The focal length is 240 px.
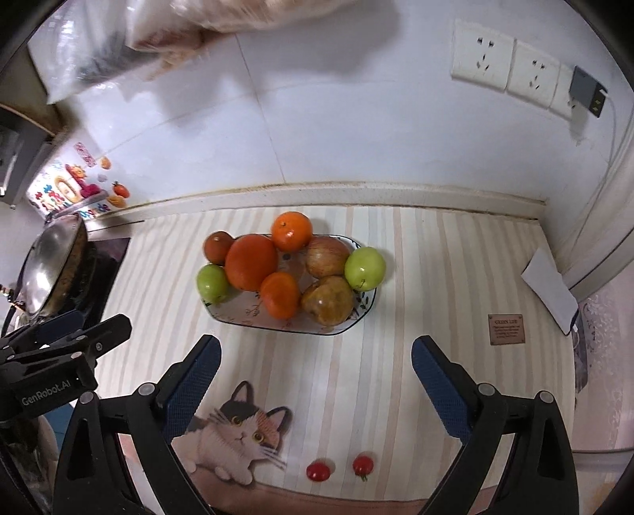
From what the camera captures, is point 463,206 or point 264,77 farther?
point 463,206

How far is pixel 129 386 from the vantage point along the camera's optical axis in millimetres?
332

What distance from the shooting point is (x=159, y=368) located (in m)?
0.346

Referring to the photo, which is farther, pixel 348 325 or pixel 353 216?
pixel 353 216

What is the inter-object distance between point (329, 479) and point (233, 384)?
7.72 inches

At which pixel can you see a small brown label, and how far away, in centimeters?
(506,329), 28.9 centimeters

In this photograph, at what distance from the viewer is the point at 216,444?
0.274 meters

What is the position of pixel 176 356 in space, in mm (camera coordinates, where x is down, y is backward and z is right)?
(150, -354, -237)

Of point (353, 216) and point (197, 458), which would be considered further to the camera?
point (353, 216)

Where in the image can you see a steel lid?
(52, 266)

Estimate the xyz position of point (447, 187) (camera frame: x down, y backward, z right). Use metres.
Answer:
(-0.148, -0.383, 0.240)

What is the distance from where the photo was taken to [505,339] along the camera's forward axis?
0.282 meters

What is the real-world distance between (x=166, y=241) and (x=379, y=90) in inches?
20.44

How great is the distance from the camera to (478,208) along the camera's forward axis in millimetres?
394

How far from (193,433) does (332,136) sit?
51.2 cm

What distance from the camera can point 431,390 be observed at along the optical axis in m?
0.086

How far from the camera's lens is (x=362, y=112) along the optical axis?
29.2 cm

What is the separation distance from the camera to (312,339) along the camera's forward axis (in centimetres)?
34.0

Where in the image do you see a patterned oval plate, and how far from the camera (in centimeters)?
[238, 315], 35.8 centimeters

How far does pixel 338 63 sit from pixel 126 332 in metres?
0.359
